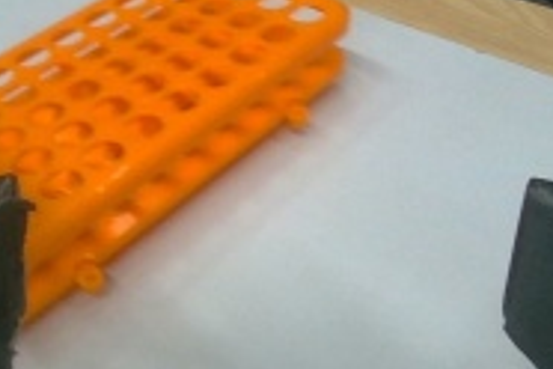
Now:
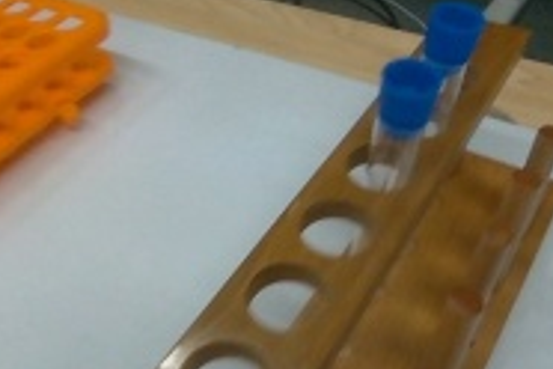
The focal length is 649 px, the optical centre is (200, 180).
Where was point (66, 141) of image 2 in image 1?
[291, 146]
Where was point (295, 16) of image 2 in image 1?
[536, 15]
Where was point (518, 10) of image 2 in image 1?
out of view
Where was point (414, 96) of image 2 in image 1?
out of view
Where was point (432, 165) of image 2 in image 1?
out of view
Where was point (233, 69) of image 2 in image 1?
[478, 78]
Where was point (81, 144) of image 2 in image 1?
[308, 151]
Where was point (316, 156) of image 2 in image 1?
out of view
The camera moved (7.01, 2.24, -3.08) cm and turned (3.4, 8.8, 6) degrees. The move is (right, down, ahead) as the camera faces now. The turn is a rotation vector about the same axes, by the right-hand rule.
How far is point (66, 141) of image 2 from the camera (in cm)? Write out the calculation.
Match in image 1: (291, 146)
Lens distortion: small
Corrected for the turn = (291, 146) rotated by (-3.4, -8.8, -6) degrees = (189, 181)
Parallax in x = 189 - 66 = 123 px
Pixels from centre = 189 - 200 = -11 px
Depth = (focal length × move right - pixels from centre × move ahead) / parallax = (649 × 7.01 - (-11) × (-3.08)) / 123 = (4549.49 - 33.88) / 123 = 4515.61 / 123 = 36.7 cm
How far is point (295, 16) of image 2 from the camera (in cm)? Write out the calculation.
Match in image 1: (536, 15)
Lens distortion: small
Corrected for the turn = (536, 15) rotated by (-3.4, -8.8, -6) degrees = (399, 38)
Parallax in x = 399 - 295 = 104 px
Pixels from centre = 399 - 200 = 199 px
Depth = (focal length × move right - pixels from centre × move ahead) / parallax = (649 × 7.01 - 199 × (-3.08)) / 104 = (4549.49 - (-612.92)) / 104 = 5162.41 / 104 = 49.6 cm
